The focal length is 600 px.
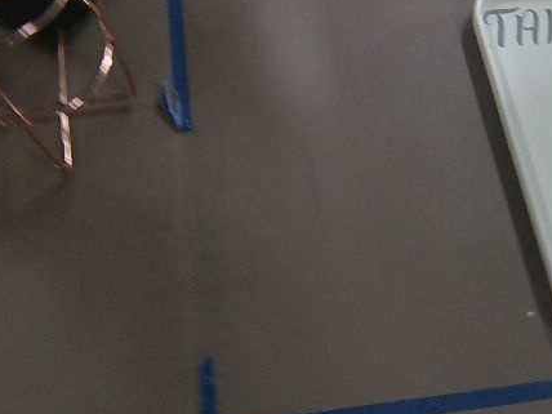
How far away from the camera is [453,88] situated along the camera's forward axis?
0.388 meters

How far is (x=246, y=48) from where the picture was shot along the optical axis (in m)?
0.398

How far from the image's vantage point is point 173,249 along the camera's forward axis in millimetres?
347

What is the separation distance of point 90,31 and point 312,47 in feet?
0.472

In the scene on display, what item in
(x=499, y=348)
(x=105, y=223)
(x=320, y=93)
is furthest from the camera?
(x=320, y=93)

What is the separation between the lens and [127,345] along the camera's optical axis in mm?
327

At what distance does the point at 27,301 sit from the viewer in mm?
336

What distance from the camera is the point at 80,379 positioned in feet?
1.050

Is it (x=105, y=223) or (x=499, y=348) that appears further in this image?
(x=105, y=223)

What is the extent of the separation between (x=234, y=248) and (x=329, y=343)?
7.7 centimetres

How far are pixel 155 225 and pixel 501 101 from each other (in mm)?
226

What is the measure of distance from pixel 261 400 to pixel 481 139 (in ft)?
0.685

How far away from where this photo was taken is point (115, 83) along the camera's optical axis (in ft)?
1.270

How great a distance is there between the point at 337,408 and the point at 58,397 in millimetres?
144

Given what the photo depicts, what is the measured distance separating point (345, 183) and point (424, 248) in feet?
0.202

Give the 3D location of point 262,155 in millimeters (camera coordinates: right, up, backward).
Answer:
(-8, 31, -369)

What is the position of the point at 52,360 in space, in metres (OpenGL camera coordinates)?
(-0.117, -0.081, -0.324)

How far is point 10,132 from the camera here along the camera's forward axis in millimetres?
374

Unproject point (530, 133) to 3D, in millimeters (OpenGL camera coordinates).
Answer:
(163, 47, -374)

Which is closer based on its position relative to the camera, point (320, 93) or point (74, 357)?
point (74, 357)

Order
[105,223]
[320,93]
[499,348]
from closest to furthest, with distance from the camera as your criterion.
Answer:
[499,348]
[105,223]
[320,93]

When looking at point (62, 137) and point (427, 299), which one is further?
point (62, 137)

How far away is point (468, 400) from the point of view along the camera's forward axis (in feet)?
1.030
